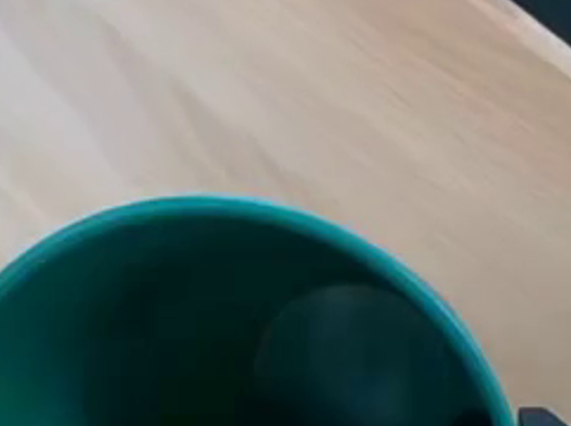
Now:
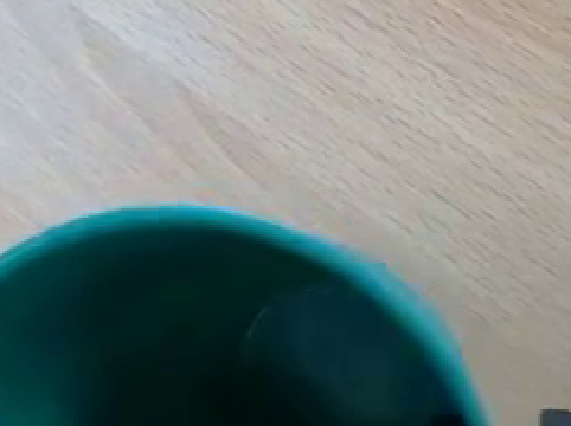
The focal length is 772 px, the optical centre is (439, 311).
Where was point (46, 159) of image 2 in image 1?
[130, 184]
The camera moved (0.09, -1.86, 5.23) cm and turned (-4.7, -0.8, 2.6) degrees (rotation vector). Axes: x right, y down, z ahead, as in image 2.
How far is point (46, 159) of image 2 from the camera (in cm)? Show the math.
Same point in image 1: (130, 184)
Lens distortion: small
Corrected for the turn = (130, 184) rotated by (4.7, 0.8, -2.6) degrees = (131, 133)
Parallax in x = 131 - 46 = 85 px
Pixels from centre = 131 - 439 = -308 px
Depth = (focal length × move right - pixels from centre × move ahead) / parallax = (772 × 0.09 - (-308) × 5.23) / 85 = (69.48 - (-1610.84)) / 85 = 1680.32 / 85 = 19.8 cm
